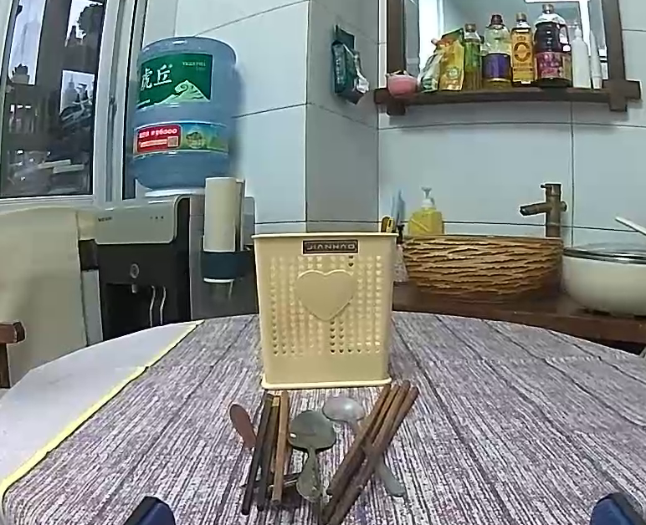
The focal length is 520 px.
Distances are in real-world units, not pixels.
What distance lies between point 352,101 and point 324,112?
11.6 cm

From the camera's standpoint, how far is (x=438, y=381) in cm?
52.1

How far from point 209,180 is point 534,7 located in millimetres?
1055

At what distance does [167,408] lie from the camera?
1.498 feet

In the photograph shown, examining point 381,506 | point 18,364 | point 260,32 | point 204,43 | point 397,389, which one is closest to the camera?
point 381,506

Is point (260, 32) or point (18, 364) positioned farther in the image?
point (260, 32)

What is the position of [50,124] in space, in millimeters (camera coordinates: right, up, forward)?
(-737, 399, 1225)

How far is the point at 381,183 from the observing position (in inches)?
62.91

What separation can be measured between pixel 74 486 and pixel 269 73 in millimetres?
1198

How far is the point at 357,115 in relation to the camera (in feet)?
4.858

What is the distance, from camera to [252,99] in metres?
1.340

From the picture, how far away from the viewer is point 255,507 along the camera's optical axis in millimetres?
280

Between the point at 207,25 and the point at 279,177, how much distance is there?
57.3cm

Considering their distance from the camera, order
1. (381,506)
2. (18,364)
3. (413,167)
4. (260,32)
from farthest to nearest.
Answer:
(413,167)
(260,32)
(18,364)
(381,506)

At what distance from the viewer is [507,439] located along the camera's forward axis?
0.363 meters

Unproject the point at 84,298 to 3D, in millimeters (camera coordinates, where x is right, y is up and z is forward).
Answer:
(-632, -72, 1262)

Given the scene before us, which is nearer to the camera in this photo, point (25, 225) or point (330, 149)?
point (25, 225)

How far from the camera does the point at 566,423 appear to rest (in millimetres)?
385

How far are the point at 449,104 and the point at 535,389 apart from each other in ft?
3.864

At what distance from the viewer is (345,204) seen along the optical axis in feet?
4.683

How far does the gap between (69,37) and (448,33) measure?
110.7 cm

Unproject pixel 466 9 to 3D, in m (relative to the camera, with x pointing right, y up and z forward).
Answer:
(0.413, 0.804, 1.422)

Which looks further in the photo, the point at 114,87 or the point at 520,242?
the point at 114,87
